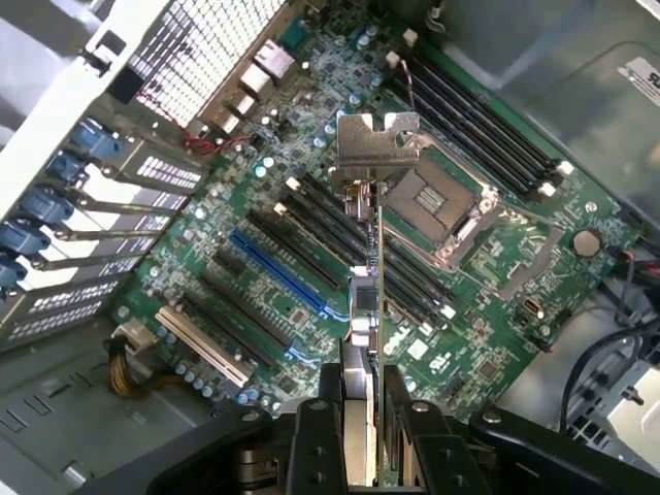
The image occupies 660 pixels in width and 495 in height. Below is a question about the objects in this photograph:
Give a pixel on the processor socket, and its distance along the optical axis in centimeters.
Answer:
(444, 206), 30.7 centimeters

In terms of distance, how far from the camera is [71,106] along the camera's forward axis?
162 mm

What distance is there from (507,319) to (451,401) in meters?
0.078

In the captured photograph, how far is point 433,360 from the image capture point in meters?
0.315

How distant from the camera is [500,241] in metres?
0.308

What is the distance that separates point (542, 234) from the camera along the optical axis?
30.7 cm

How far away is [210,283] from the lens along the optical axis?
12.13 inches

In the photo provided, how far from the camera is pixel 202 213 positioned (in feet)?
1.032

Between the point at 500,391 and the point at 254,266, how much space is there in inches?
8.47

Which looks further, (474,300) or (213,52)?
(474,300)

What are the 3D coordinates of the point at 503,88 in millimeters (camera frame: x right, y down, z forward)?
(126, -119, 292)

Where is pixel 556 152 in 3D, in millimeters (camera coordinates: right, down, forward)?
(171, -76, 304)

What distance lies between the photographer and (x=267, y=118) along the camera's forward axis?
298 millimetres

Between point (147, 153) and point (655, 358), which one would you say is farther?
point (655, 358)

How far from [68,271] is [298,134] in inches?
7.09

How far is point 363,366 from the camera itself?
136 mm

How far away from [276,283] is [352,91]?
6.20 inches

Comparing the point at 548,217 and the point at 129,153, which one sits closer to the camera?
the point at 129,153

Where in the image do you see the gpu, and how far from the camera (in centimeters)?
(367, 298), 14.4 centimeters
